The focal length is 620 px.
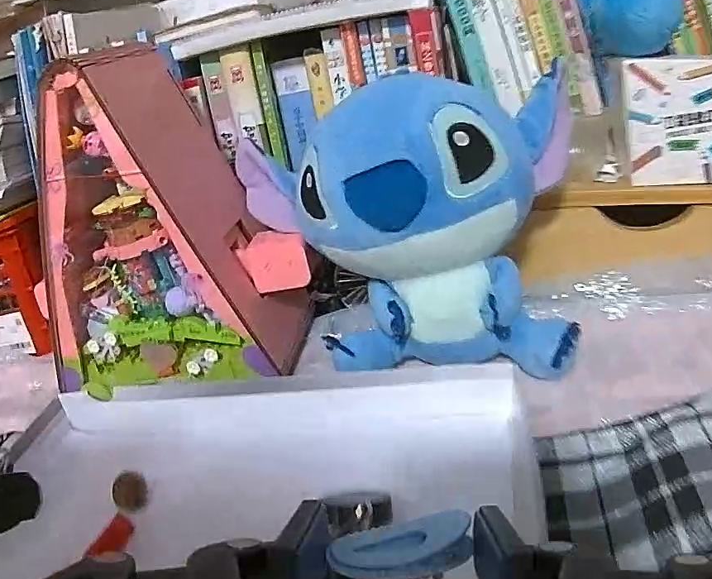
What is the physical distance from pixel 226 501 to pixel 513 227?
0.224 meters

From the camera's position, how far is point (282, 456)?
327 millimetres

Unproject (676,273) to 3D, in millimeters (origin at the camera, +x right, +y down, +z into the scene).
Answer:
(237, -18, 416)

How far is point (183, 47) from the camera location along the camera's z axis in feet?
1.474

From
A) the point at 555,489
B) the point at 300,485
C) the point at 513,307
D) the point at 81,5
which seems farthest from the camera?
the point at 81,5

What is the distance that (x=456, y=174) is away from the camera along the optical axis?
1.079ft

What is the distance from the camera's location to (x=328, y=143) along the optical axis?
353 mm

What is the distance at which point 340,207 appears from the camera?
35.2 cm

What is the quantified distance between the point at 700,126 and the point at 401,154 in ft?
0.807

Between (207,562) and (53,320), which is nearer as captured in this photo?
(207,562)

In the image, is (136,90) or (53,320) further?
(53,320)

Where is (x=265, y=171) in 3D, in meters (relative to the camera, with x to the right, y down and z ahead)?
(-0.064, -0.084, 0.427)

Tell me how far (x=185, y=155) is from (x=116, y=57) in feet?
0.277

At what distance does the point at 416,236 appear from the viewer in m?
0.343

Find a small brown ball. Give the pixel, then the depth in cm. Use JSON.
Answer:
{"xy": [130, 490], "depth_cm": 30.6}

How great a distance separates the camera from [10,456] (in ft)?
1.067

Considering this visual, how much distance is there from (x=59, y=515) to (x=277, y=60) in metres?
0.373

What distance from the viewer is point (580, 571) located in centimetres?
7.8
